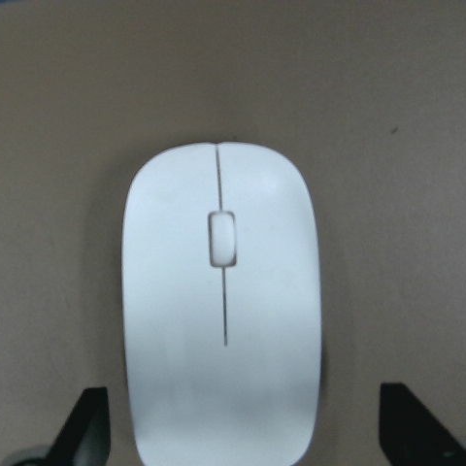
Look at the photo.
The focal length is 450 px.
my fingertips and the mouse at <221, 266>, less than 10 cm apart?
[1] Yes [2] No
1
